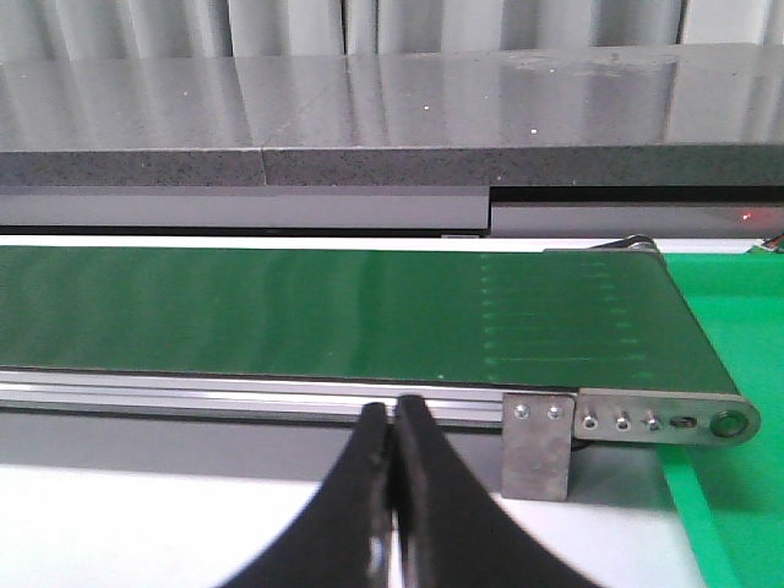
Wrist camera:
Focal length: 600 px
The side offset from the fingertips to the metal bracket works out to 0.07 m to the right.
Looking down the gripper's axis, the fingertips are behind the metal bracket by 0.14 m.
